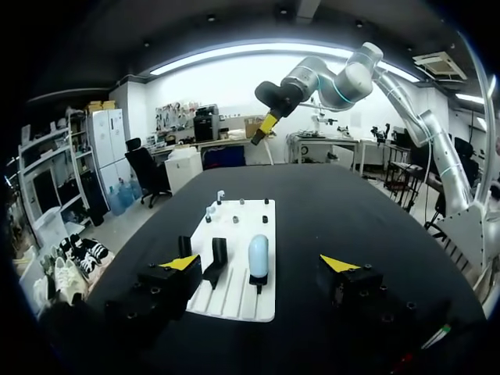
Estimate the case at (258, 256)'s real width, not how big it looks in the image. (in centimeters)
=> About 2 cm
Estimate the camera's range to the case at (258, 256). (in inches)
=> About 7 in
